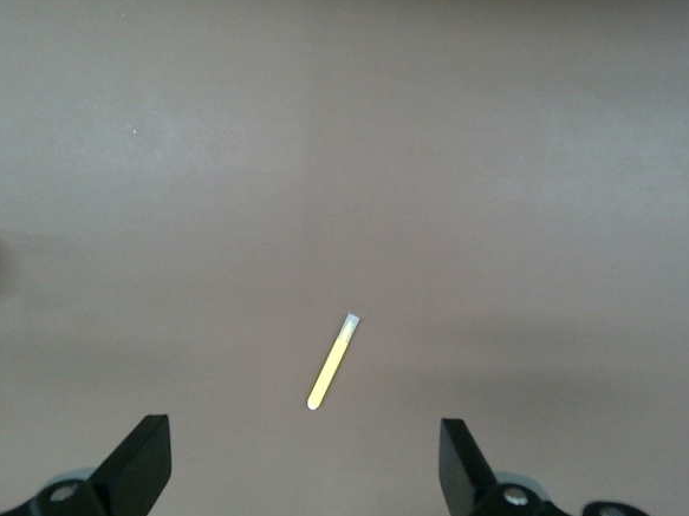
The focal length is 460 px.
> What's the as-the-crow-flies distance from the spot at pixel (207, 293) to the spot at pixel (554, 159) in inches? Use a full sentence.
A string stretched from the spot at pixel (207, 293) to the spot at pixel (554, 159) would measure 18.1 inches.
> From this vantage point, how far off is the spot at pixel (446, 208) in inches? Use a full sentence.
The range from the camera to the spot at pixel (446, 208) is 22.2 inches.
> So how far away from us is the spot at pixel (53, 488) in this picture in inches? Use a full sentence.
The distance between the lens and the spot at pixel (53, 488) is 4.2 inches.
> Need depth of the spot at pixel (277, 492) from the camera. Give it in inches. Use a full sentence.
Judging by eye, the spot at pixel (277, 492) is 23.5 inches from the camera.
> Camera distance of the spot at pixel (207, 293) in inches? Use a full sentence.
Measured from the camera, the spot at pixel (207, 293) is 22.5 inches away.
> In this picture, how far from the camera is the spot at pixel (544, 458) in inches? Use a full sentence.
The camera's distance to the spot at pixel (544, 458) comes out to 23.5 inches.
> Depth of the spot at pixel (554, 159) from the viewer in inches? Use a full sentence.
The distance between the lens and the spot at pixel (554, 159) is 22.0 inches.
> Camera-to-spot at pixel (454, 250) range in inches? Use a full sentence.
Seen from the camera, the spot at pixel (454, 250) lies at a depth of 22.4 inches.
